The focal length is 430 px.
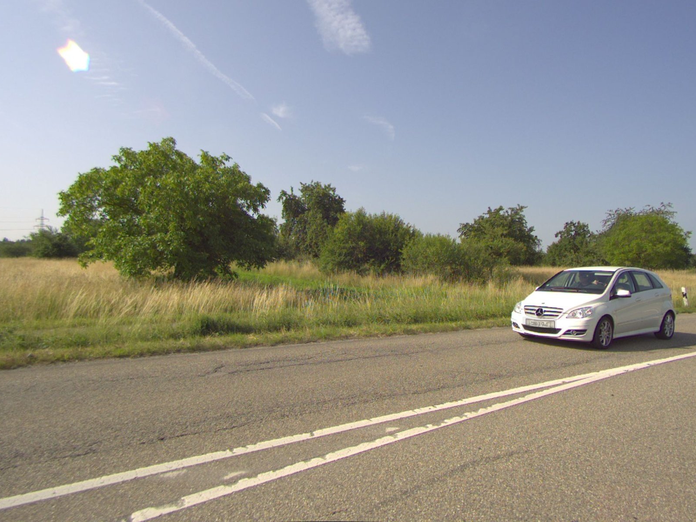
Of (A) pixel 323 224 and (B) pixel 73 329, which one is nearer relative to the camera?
(B) pixel 73 329

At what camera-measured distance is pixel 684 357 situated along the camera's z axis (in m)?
7.40

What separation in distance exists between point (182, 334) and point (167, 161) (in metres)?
13.8

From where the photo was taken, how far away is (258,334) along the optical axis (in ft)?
26.5

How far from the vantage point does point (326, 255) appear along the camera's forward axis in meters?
35.9

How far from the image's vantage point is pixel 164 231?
18512 mm

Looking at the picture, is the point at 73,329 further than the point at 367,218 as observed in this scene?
No

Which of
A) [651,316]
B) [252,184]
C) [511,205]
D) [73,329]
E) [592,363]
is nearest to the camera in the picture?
[592,363]

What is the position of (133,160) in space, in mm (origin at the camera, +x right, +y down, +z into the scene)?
(-10662, -4770, 20909)

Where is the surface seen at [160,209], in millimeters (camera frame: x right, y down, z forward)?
(-9206, -2410, 20754)

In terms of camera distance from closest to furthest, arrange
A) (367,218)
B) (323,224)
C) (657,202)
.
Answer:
1. (367,218)
2. (323,224)
3. (657,202)

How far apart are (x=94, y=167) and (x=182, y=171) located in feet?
19.8

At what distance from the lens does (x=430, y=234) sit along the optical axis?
32.4 m

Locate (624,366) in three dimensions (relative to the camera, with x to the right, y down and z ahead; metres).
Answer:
(4.10, 1.52, 6.51)

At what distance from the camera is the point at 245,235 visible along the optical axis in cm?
2296

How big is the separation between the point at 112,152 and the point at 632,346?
21.0 metres

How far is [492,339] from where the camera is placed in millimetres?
8854

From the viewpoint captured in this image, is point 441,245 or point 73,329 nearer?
point 73,329

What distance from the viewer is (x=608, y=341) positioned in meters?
8.90

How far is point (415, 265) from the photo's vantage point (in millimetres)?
33273

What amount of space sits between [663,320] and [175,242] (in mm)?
16540

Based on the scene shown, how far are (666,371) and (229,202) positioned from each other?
17.8 meters

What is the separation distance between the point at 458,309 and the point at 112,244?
14816 millimetres
